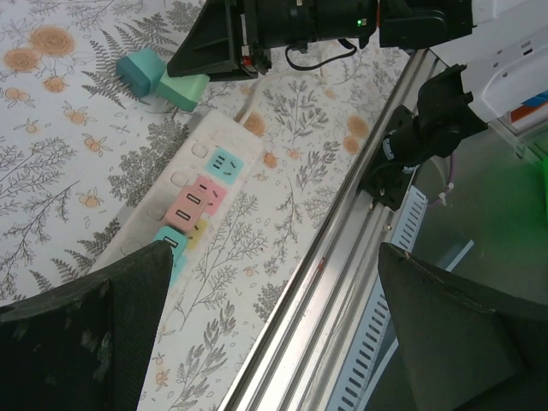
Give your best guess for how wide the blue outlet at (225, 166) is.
1.3 inches
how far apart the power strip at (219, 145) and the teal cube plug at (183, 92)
2.6 inches
